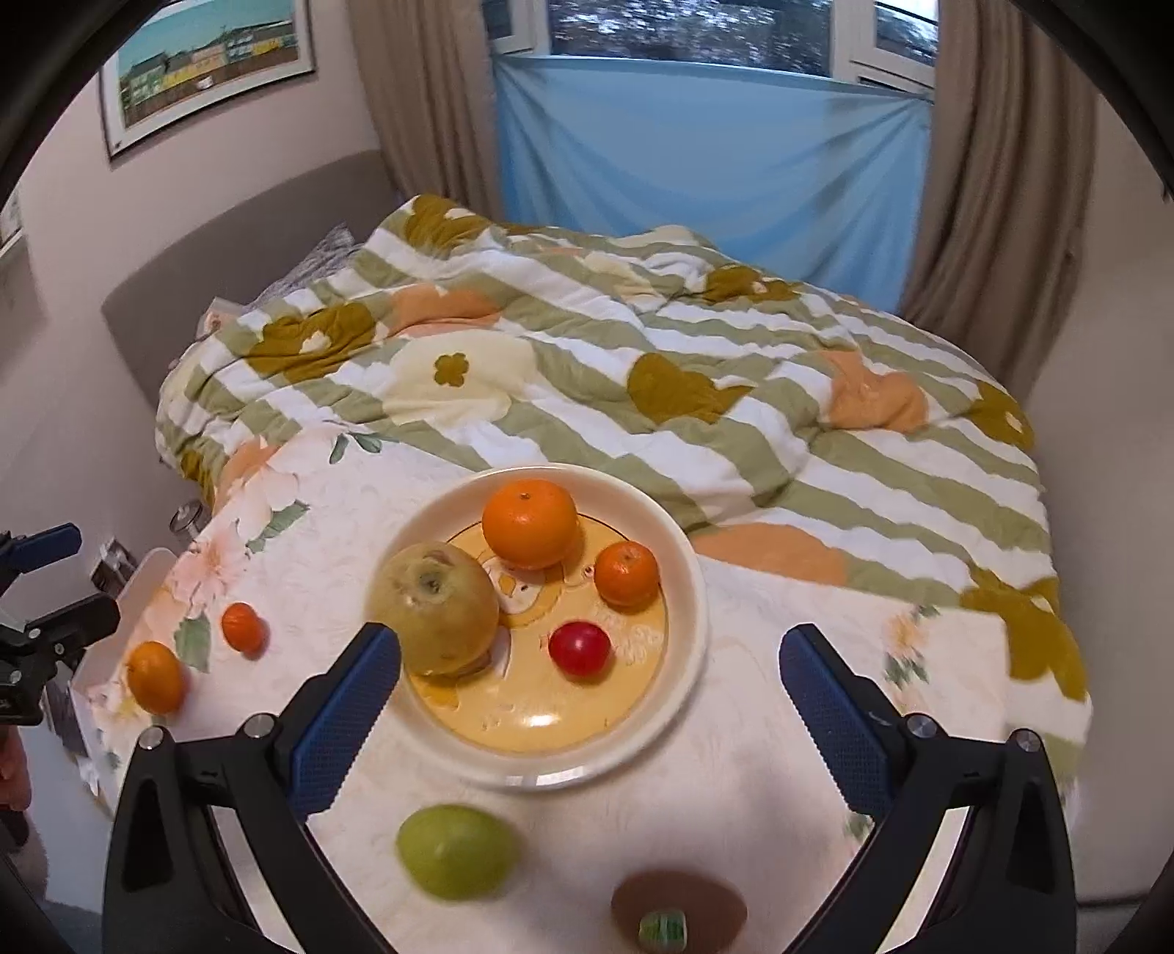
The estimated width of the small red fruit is 3.1 cm.
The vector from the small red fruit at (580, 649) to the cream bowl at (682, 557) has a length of 7.8 cm.
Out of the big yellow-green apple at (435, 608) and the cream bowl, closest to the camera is the big yellow-green apple.
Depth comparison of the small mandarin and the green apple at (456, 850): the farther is the small mandarin.
